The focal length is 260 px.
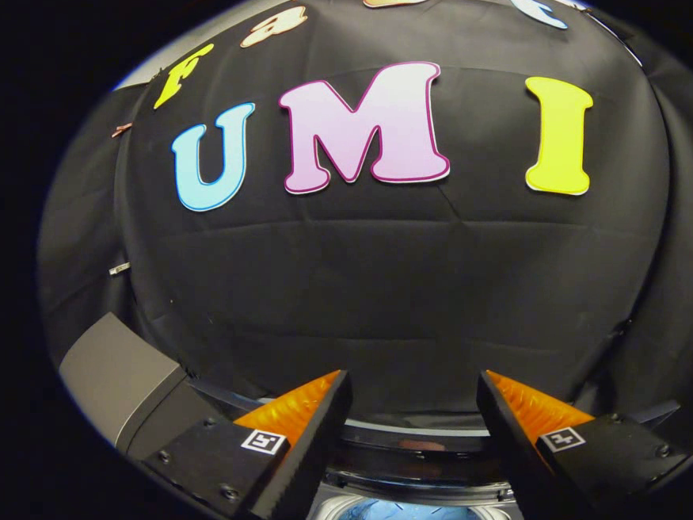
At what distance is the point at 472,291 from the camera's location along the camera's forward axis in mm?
498

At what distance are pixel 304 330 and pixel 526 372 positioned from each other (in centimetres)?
63.2

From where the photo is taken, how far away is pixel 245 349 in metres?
0.811

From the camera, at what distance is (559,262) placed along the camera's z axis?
407 mm

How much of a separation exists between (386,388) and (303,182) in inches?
26.38

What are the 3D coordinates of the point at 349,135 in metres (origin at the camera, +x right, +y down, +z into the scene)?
(-0.010, -0.288, 0.472)

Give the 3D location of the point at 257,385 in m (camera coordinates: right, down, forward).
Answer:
(-0.393, 0.550, 0.890)

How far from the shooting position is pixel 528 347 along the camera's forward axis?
49.2 cm

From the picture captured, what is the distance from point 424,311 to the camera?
0.552 m

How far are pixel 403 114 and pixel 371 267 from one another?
372mm

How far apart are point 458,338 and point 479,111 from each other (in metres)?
0.580

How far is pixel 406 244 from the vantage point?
1.686ft

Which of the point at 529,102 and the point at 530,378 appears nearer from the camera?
the point at 529,102

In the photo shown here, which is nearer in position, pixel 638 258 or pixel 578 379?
pixel 638 258

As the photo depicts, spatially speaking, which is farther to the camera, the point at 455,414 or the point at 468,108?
the point at 455,414

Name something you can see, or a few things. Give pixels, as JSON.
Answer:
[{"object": "washing machine", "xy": [410, 489]}, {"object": "grey panel", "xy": [117, 374]}]

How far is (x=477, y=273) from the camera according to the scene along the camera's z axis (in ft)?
1.581

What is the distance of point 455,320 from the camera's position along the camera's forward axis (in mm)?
535
